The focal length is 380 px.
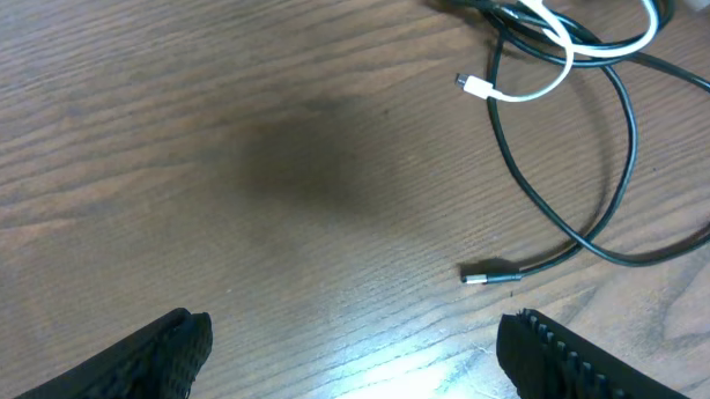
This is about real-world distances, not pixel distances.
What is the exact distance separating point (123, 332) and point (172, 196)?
0.293 ft

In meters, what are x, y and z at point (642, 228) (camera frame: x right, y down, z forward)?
(0.191, 0.019, 0.246)

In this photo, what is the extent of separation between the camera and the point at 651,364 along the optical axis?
0.763 feet

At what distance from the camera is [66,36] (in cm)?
26.1

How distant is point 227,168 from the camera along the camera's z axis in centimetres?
24.8

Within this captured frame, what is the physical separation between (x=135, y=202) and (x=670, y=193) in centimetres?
35.6

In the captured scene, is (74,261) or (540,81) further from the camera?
(540,81)

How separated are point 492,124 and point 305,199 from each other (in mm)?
136

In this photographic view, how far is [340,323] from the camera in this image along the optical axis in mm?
234

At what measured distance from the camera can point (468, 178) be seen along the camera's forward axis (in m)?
0.250

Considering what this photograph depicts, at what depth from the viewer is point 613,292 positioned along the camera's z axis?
0.239 m

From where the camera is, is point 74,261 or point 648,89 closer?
point 74,261

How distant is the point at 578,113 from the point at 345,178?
0.169 metres

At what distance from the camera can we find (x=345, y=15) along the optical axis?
26.7 cm

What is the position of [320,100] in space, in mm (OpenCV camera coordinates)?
(-23, -68, 257)

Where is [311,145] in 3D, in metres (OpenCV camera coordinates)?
(-0.029, -0.036, 0.252)

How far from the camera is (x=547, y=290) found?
0.783 feet

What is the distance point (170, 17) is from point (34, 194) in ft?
0.492

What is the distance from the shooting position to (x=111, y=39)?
0.858 ft

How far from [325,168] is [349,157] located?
0.018 m
